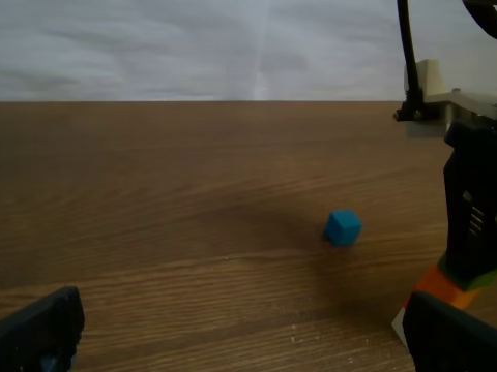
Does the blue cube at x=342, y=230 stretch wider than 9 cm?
No

